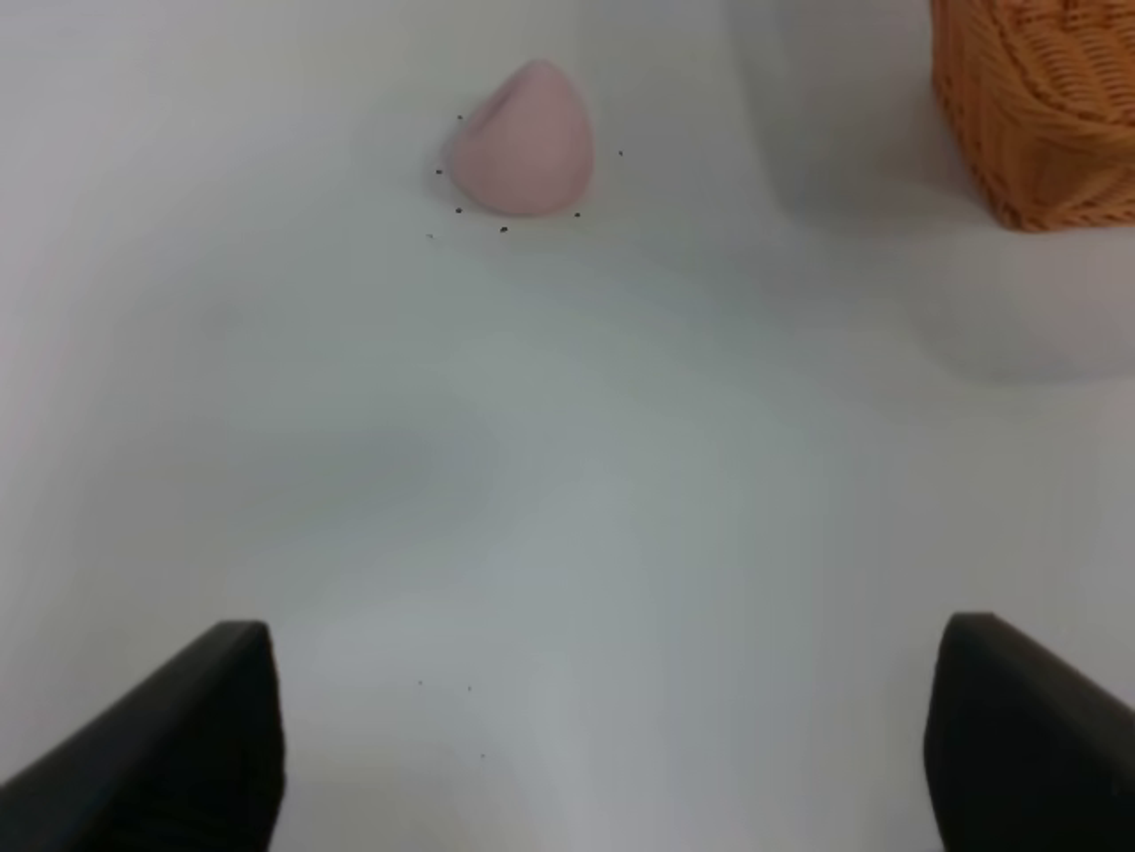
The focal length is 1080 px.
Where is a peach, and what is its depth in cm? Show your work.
Position in the image: (525, 139)
Edges: (476, 203), (582, 104)
Span in the image = sqrt((582 - 476)^2 + (203 - 104)^2) = 145 px
Physical span: about 6.5 cm
Depth = focal length * physical span / span in the image = 1080 * 6.5 / 145 = 48.4 cm
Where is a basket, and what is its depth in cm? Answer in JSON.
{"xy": [1045, 109], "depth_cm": 38.6}
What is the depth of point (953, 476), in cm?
41.0
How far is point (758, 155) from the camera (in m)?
0.503
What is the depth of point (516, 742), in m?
0.352
